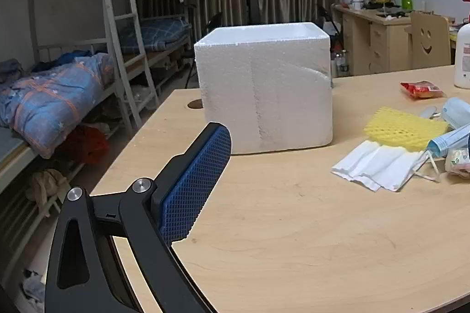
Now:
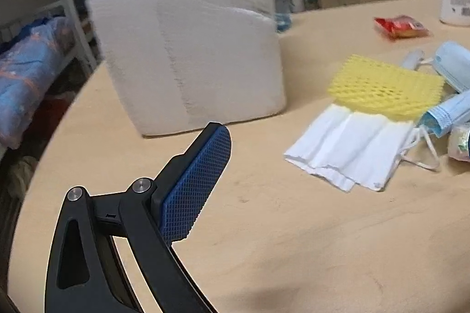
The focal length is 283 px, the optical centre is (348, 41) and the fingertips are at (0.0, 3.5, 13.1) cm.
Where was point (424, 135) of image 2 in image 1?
[430, 158]
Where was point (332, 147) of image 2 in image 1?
[365, 165]
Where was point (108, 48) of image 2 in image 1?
[206, 86]
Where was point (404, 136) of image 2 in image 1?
[416, 159]
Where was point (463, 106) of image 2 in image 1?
[456, 136]
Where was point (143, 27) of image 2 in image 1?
[237, 74]
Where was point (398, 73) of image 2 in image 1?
[415, 120]
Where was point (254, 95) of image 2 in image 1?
[311, 130]
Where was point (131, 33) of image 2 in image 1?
[227, 77]
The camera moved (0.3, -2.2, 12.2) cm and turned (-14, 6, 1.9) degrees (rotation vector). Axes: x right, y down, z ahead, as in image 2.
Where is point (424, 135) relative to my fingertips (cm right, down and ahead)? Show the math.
Same point in image 1: (430, 158)
Lens distortion: too large to triangulate
Estimated depth: about 22.6 cm
Right of the camera: about 6.5 cm
Down from the camera: about 8.0 cm
From the fingertips = (right, down, depth) - fingertips = (6.5, 8.0, 22.6) - (0.0, 3.5, 13.1) = (6.5, 4.5, 9.5) cm
Would the fingertips close on that exact spot? no
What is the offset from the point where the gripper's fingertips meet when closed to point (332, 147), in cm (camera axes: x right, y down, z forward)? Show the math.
Same point in image 1: (365, 165)
Lens distortion: too large to triangulate
Estimated depth: about 22.9 cm
Right of the camera: about -1.4 cm
Down from the camera: about 9.0 cm
From the fingertips = (right, down, depth) - fingertips = (-1.4, 9.0, 22.9) - (0.0, 3.5, 13.1) = (-1.4, 5.5, 9.8) cm
Would the fingertips close on that exact spot? no
